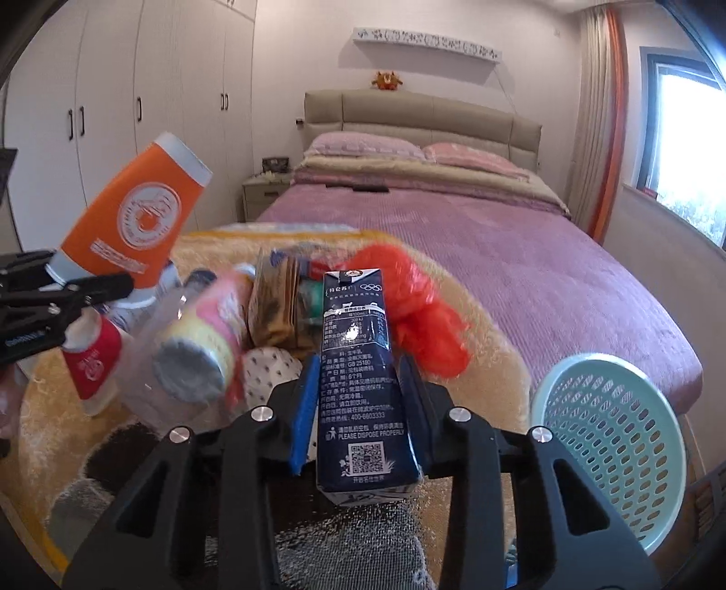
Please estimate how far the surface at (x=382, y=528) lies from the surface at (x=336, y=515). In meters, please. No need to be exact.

around 0.03 m

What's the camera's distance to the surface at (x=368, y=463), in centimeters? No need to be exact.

around 9 cm

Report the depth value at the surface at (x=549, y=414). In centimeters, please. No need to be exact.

around 29 cm

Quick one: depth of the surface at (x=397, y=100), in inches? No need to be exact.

around 67 in

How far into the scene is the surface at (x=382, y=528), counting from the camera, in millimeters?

around 120 mm

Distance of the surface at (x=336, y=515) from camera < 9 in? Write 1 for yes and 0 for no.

1

